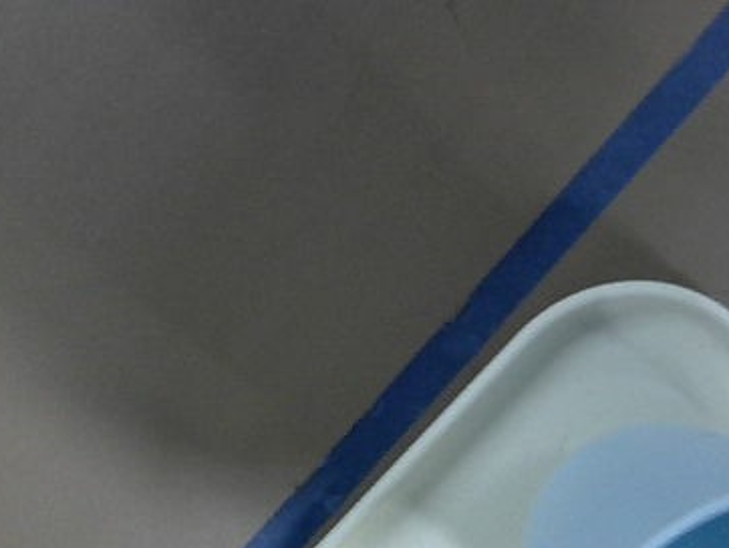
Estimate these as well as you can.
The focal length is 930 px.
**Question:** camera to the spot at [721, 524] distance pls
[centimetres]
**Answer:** The depth is 20.6 cm.

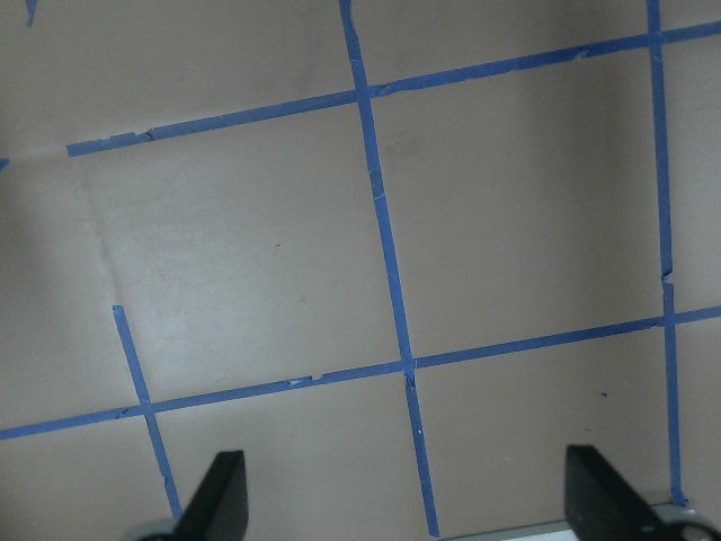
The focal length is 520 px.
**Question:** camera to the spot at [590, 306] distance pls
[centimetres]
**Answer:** The depth is 46.5 cm.

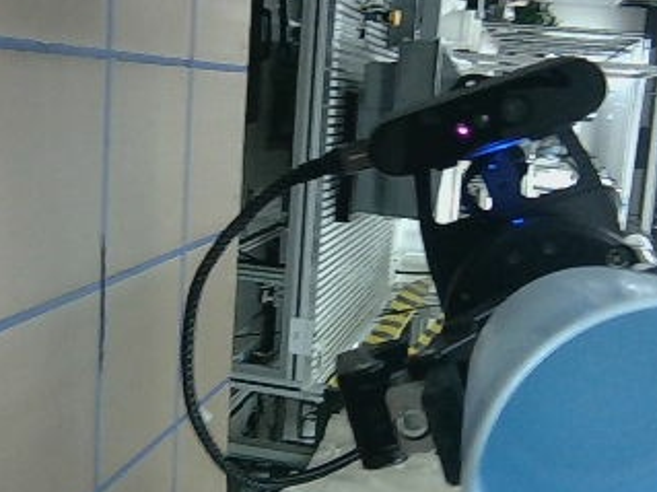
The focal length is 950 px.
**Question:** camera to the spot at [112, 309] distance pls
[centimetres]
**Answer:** The depth is 74.0 cm.

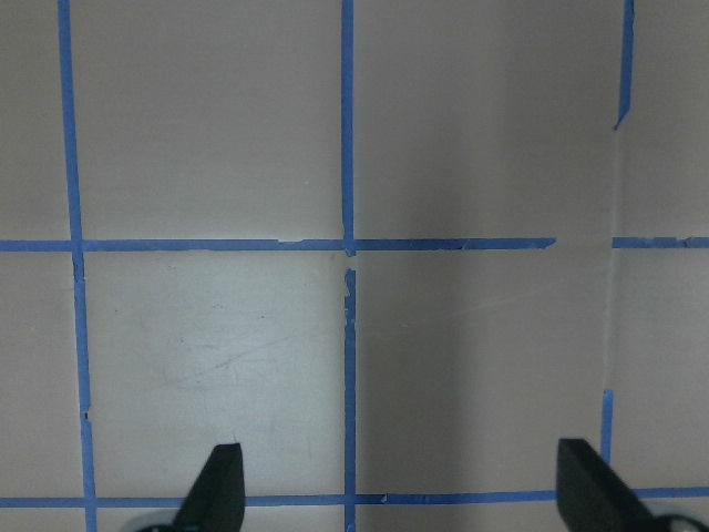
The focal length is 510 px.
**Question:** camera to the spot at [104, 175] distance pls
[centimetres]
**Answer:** The depth is 44.5 cm.

